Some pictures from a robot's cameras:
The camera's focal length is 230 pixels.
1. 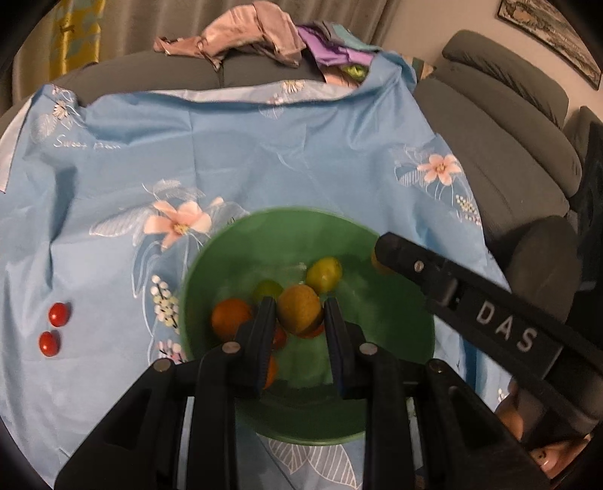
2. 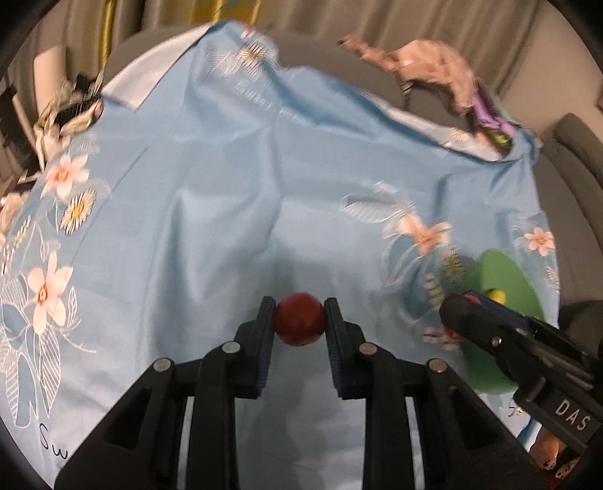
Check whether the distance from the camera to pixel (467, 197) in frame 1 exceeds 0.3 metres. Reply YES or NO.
YES

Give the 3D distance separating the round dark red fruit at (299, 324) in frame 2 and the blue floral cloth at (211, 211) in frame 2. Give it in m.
0.156 metres

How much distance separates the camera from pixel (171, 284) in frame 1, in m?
0.185 metres

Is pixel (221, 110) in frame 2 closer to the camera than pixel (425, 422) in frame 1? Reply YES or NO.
NO

